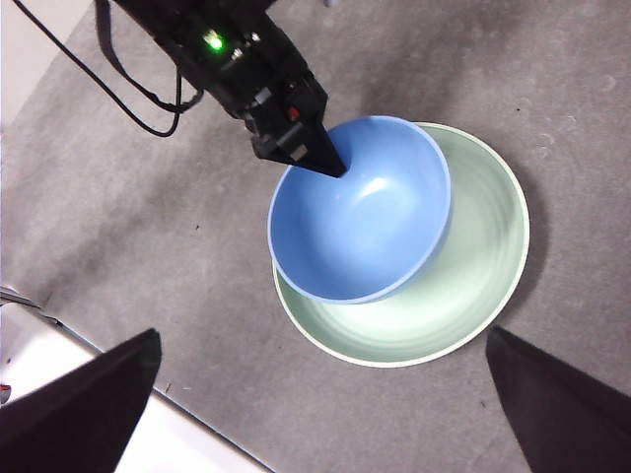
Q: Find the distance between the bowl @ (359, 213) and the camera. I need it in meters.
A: 0.358 m
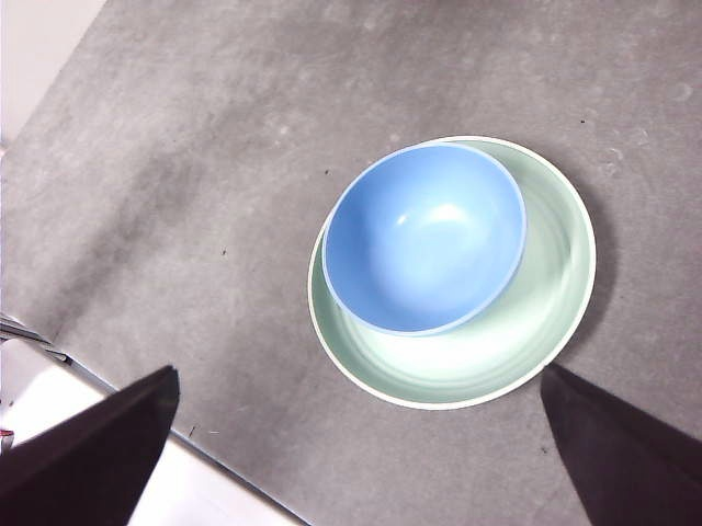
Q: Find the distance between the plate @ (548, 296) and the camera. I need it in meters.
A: 0.321 m
